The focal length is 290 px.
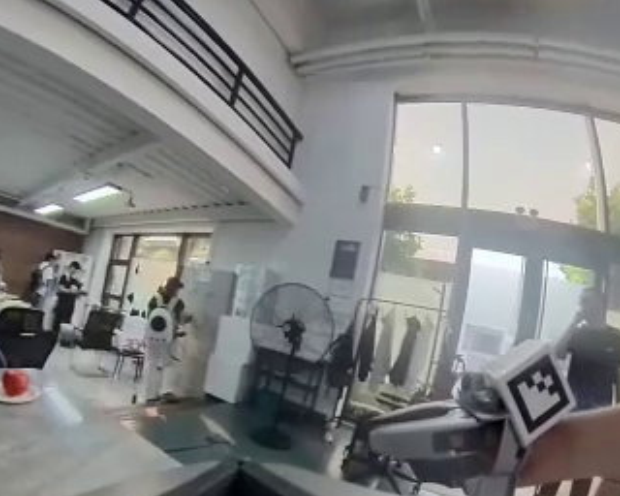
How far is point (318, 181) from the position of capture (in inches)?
150.98

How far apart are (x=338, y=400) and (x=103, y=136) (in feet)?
12.27

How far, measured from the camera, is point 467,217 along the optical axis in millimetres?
3324

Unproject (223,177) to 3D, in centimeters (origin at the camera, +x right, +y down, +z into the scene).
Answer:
(-80.4, -70.9, 280.9)

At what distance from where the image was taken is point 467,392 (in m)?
0.28

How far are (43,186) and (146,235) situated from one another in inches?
73.30

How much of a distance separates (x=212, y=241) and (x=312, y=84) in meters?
2.75

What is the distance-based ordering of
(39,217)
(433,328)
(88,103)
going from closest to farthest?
(88,103)
(433,328)
(39,217)

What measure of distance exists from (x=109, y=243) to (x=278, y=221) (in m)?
3.04

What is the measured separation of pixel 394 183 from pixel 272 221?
158.3 cm

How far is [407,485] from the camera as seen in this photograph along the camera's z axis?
75.53 inches

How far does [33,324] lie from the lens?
117.9 centimetres

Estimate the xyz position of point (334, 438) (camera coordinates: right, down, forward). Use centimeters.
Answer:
(33.5, 190.7, 263.2)

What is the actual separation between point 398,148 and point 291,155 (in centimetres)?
135.1

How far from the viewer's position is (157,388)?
283.2 centimetres

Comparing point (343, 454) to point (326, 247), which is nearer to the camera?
point (343, 454)

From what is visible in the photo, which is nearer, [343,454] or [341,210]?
[343,454]

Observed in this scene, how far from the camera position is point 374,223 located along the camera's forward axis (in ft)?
11.36

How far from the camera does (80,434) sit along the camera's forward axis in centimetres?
44.8

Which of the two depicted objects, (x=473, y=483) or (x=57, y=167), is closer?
(x=473, y=483)

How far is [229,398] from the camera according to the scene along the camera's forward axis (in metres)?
2.87

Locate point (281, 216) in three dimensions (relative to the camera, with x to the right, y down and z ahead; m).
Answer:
(-0.327, -0.388, 3.596)

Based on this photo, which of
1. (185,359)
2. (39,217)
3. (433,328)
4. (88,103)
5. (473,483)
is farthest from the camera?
(39,217)
